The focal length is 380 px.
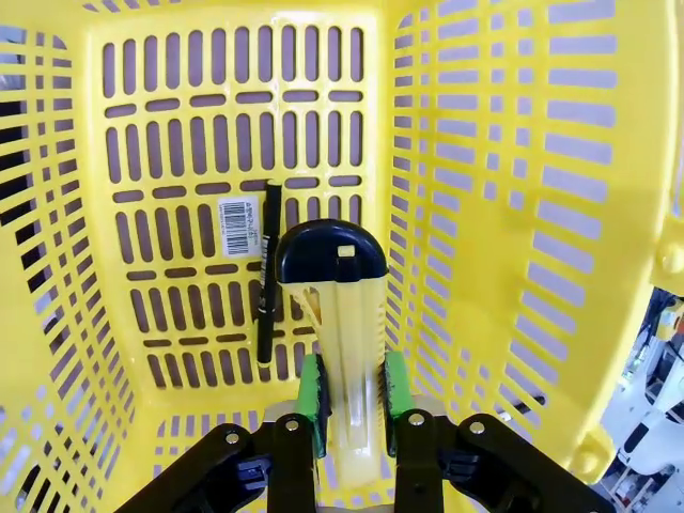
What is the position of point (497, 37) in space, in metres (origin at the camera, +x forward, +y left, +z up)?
(0.129, -0.061, 0.097)

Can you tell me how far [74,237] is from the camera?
0.603 ft

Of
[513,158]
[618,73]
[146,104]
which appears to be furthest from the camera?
[146,104]

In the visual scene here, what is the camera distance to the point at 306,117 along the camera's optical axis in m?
0.219

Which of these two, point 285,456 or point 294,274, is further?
point 294,274

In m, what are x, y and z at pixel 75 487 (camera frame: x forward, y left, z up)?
(0.151, 0.151, -0.118)

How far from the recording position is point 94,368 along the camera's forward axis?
20.0 centimetres

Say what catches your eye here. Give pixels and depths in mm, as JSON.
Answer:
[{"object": "slim black pen", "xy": [265, 273], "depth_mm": 246}, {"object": "yellow utility knife", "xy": [342, 322], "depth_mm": 126}, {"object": "basket floor", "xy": [193, 160], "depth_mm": 213}, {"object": "barcode sticker", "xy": [241, 224], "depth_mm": 235}]

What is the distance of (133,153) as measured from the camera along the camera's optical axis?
201mm

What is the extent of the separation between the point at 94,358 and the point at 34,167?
0.401 feet

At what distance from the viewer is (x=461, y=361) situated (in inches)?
7.64

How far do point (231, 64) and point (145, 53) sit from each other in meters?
0.054

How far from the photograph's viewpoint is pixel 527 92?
123 mm

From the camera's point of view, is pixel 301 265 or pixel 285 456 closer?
pixel 285 456

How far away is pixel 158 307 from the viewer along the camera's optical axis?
245 millimetres

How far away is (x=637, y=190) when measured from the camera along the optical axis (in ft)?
0.292

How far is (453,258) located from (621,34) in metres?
0.131

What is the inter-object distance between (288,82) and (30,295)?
7.20 inches
